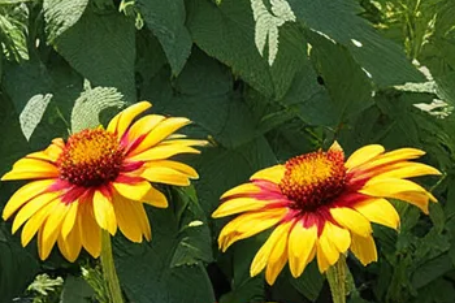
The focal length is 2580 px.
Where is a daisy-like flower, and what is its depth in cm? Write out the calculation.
Position in the image: (323, 206)
Endpoints: (220, 238), (438, 172)
Apparent size = √((438 − 220)² + (238 − 172)²) = 228 px
Actual size ≈ 14.1 cm
Distance = focal length × actual size ÷ apparent size = 2580 × 14.1 ÷ 228 = 159.6 cm
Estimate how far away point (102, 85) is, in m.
2.316
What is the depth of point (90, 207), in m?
1.644
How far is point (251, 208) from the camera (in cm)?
163.5
